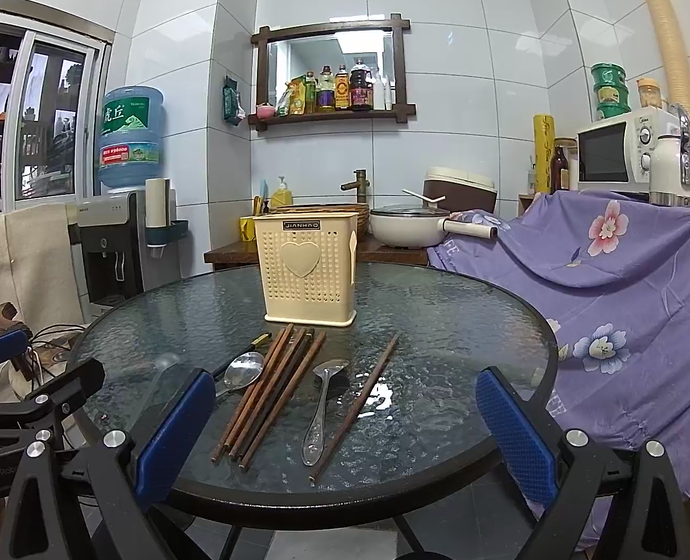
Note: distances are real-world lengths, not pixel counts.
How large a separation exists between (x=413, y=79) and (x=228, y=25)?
88.3 centimetres

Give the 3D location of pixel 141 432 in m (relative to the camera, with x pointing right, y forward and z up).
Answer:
(-0.057, 0.071, -0.043)

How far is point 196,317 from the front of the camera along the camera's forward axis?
0.496 metres

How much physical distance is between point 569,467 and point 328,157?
1496mm

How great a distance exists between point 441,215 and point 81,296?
1.384m

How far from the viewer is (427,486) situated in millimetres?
183

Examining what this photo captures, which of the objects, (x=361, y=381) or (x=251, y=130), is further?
(x=251, y=130)

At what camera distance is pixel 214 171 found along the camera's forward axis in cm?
115.7

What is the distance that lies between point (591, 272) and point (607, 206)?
0.223 m

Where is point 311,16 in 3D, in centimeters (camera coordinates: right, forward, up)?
(-16.9, 123.3, 132.0)

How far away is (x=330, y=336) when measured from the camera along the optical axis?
435 mm

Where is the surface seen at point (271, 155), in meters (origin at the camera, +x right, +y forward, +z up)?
(-0.350, 1.447, 0.595)

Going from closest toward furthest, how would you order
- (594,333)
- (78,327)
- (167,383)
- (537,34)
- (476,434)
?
(476,434) → (167,383) → (594,333) → (78,327) → (537,34)

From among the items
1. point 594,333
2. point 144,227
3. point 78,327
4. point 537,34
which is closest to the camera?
point 594,333

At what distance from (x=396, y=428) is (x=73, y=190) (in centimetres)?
140.4

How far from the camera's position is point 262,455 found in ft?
0.708

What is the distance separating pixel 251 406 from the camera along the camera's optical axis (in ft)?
0.882

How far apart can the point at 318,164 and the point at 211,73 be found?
644mm

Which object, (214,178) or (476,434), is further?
(214,178)

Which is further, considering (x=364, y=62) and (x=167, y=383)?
(x=364, y=62)

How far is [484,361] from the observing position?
347mm

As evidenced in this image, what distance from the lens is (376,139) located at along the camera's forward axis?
136.8 cm

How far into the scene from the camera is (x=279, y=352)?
1.228 ft
